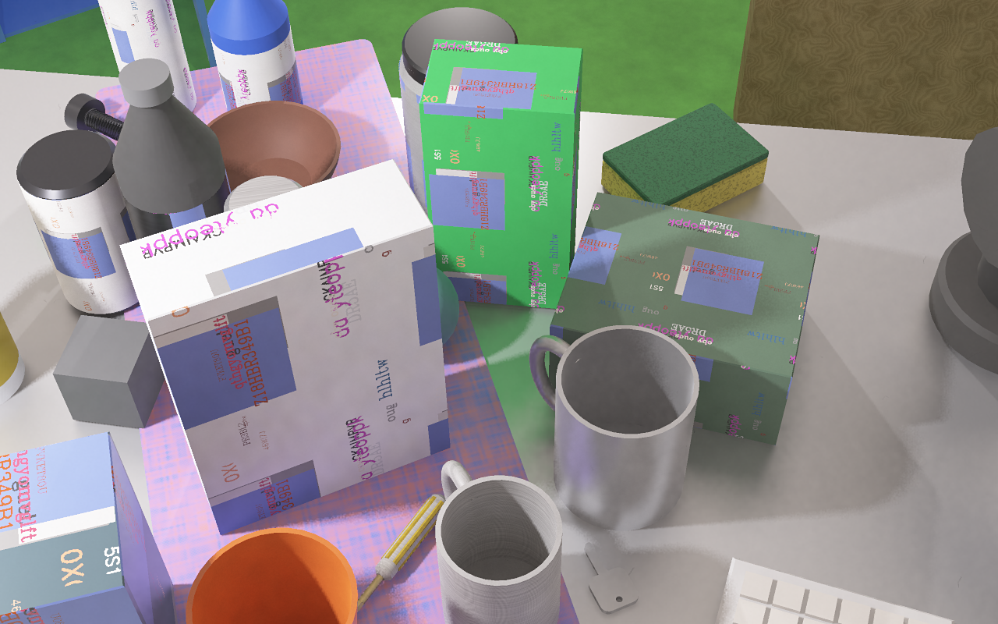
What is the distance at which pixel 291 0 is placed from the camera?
106.25 inches

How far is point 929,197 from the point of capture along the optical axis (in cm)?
99.7

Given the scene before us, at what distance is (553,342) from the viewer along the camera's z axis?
31.52 inches

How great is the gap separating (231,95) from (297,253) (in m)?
0.383

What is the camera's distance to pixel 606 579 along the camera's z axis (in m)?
0.786

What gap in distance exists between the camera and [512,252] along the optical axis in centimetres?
88.8

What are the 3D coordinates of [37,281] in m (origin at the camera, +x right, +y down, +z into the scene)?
(-0.336, -0.022, 0.956)

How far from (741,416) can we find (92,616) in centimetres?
41.7

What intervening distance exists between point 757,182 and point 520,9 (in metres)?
1.748

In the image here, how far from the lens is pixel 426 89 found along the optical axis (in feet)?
2.642

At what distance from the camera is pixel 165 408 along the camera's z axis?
87.7cm

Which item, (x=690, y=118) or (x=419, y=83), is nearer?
(x=419, y=83)

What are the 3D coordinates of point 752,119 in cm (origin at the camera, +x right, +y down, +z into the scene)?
(45.1, -34.2, 233.9)

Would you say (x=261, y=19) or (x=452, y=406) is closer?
(x=452, y=406)

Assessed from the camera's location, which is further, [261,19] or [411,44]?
[261,19]

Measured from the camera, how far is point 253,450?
0.766 metres

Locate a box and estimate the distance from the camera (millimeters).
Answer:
(299,340), 714 millimeters

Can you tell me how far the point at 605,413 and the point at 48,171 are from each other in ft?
1.290

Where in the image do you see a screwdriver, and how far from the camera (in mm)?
(405, 544), 792 mm
